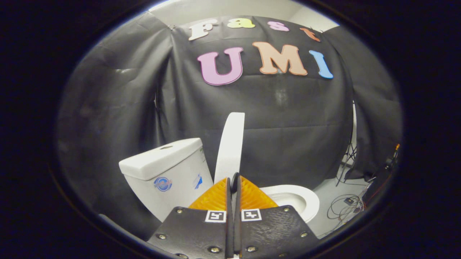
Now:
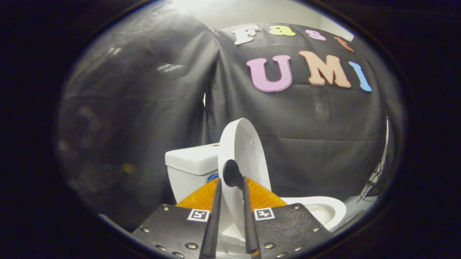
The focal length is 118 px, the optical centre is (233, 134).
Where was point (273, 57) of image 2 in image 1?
[225, 50]
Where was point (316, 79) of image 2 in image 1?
[268, 68]
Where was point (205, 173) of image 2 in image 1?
[151, 178]
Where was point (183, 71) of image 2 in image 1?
[132, 74]
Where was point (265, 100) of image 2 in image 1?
[216, 94]
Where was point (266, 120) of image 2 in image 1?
[217, 114]
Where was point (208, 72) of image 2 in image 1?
[158, 72]
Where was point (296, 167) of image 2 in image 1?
[253, 156]
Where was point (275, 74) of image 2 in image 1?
[226, 67]
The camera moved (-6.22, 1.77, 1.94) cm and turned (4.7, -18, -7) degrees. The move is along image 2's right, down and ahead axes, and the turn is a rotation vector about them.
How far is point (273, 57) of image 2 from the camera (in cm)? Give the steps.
In image 1: (225, 50)
Lens distortion: too large to triangulate
Depth by eye ≈ 64.3 cm
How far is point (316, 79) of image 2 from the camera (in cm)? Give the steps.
In image 1: (268, 68)
Lens distortion: too large to triangulate
Depth by eye ≈ 54.1 cm
